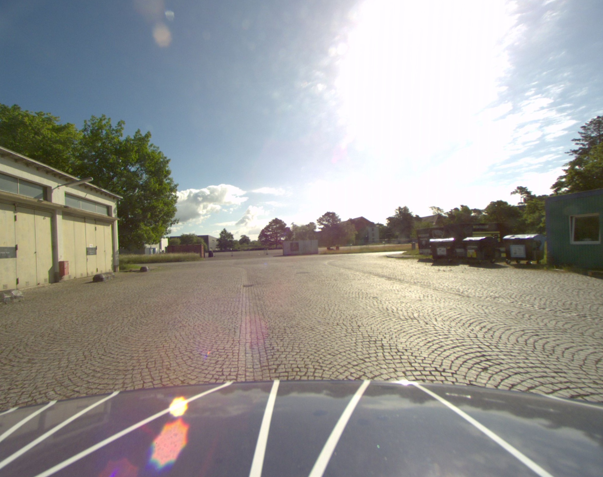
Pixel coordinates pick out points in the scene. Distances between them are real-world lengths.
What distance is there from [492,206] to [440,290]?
85699mm

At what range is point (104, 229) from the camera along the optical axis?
56.2ft

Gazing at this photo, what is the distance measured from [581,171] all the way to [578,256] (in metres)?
25.1

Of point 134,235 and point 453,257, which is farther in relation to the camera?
point 134,235

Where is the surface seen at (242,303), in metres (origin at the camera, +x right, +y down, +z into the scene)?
(-1.88, 2.03, 8.17)

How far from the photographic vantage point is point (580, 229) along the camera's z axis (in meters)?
12.4

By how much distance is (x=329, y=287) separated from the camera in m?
9.91

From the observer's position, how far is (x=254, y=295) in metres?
9.32

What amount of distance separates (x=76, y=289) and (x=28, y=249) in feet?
9.21

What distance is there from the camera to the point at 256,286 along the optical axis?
37.8ft

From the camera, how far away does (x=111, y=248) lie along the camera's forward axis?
59.6ft

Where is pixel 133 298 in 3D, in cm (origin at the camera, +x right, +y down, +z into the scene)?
(-596, 213, 885)

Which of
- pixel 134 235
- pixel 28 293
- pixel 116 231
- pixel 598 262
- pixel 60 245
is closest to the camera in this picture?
pixel 28 293

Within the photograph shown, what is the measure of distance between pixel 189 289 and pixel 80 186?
10.2 meters

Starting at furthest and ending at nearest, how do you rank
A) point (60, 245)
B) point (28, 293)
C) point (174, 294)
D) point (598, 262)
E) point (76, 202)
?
point (76, 202) → point (60, 245) → point (598, 262) → point (28, 293) → point (174, 294)

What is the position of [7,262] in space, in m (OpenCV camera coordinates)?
(-11.96, 0.96, 9.74)

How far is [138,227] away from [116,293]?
14.4 meters

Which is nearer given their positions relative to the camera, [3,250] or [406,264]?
[3,250]

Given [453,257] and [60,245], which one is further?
[453,257]

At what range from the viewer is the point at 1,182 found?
978cm

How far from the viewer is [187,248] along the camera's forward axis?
153ft

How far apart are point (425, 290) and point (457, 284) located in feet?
5.08

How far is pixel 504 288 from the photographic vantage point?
894 centimetres
